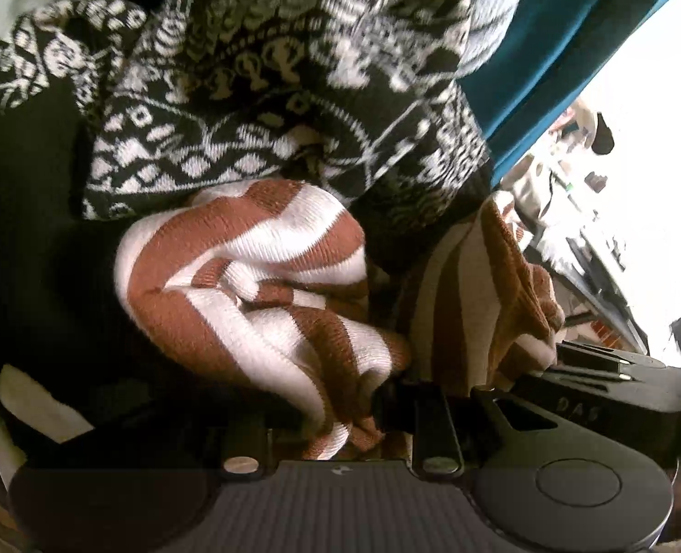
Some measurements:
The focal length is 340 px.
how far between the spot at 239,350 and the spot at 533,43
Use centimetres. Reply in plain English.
The actual distance between the spot at 239,350 and the spot at 533,43 is close to 37.7 centimetres.
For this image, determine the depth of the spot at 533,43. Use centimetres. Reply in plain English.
From where the picture was taken, the spot at 533,43 is about 24.5 centimetres away.
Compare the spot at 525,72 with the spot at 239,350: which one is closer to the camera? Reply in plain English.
Of the spot at 525,72 and the spot at 239,350, the one in front from the camera's view is the spot at 239,350.
